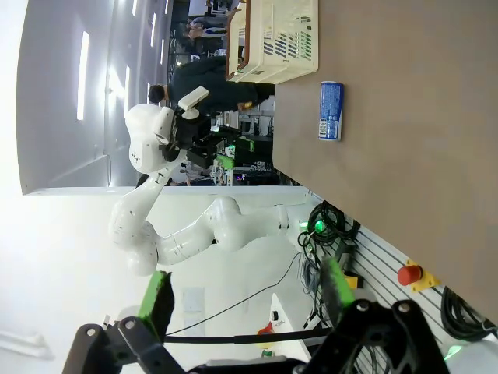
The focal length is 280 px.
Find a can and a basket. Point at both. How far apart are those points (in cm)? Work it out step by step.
Can: at (331, 111), depth ≈ 59.5 cm
Basket: at (272, 37), depth ≈ 66.4 cm
Difference across the image ≈ 25.6 cm
Depth difference = 66.4 - 59.5 = 6.9 cm
Total distance = √(difference across the image² + depth difference²) = √(25.6² + 6.9²) = 26.5 cm
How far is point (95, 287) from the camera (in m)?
1.847
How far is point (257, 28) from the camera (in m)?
0.645
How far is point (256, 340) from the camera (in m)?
0.641
